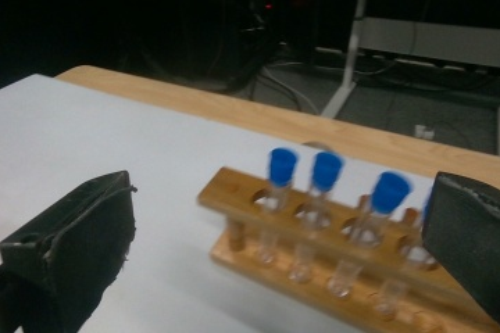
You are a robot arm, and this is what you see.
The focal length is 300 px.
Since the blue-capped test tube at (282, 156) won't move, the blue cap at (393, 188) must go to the left in the image to meet it.
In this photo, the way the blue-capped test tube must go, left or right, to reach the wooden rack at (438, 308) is right.
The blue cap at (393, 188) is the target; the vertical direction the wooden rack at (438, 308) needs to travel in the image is up.
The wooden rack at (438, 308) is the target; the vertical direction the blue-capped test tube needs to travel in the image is down.
